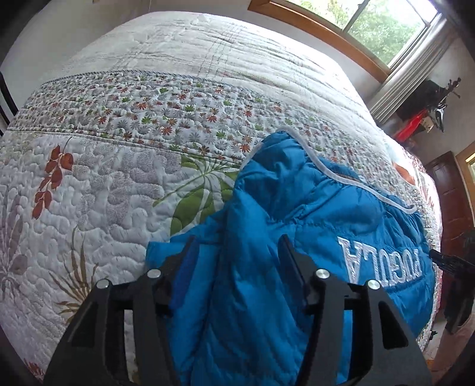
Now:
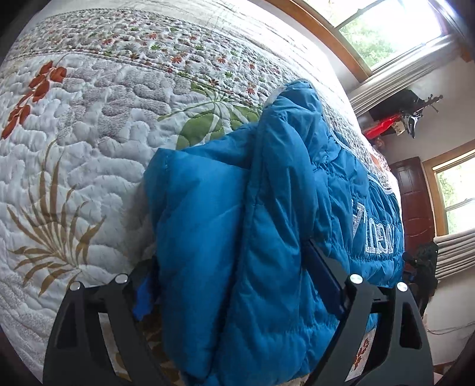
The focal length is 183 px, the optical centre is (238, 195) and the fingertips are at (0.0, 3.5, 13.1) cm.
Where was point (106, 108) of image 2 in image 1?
[110, 197]
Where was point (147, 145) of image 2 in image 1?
[146, 230]
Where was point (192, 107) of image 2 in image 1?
[183, 186]
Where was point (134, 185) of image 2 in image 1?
[140, 264]
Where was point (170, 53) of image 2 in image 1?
[160, 123]
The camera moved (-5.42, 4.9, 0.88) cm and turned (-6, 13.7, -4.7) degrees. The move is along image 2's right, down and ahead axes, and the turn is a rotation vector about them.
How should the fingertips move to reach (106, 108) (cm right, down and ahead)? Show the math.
Match in image 1: (110, 197)
Lens distortion: significant, but it mostly cancels in the depth
Without the rotation = (110, 197) rotated by (6, -13.7, 4.7) degrees = (30, 161)
Shift in x = 30 - 106 = -76 px
Pixels from centre = 30 - 238 = -208 px
Depth = (focal length * move right - pixels from centre * move ahead) / shift = (183 * (-5.42) - (-208) * 0.88) / (-76) = (-991.86 - (-183.04)) / (-76) = -808.82 / (-76) = 10.6 cm
Right of the camera ≈ -10.6 cm
Down from the camera ≈ -7.0 cm
From the fingertips = (right, down, depth) - fingertips = (-10.6, -7.0, 10.6) - (0.0, 3.5, 13.1) = (-10.6, -10.5, -2.5) cm
Between the fingers? no
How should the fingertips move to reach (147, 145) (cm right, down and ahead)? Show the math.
Match in image 1: (146, 230)
Lens distortion: significant, but it mostly cancels in the depth
Without the rotation = (146, 230) rotated by (6, -13.7, 4.7) degrees = (82, 204)
Shift in x = 82 - 147 = -65 px
Pixels from centre = 82 - 238 = -156 px
Depth = (focal length * move right - pixels from centre * move ahead) / shift = (183 * (-5.42) - (-156) * 0.88) / (-65) = (-991.86 - (-137.28)) / (-65) = -854.58 / (-65) = 13.1 cm
Right of the camera ≈ -7.4 cm
Down from the camera ≈ -4.1 cm
From the fingertips = (right, down, depth) - fingertips = (-7.4, -4.1, 13.1) - (0.0, 3.5, 13.1) = (-7.4, -7.6, 0.0) cm
Between the fingers? no
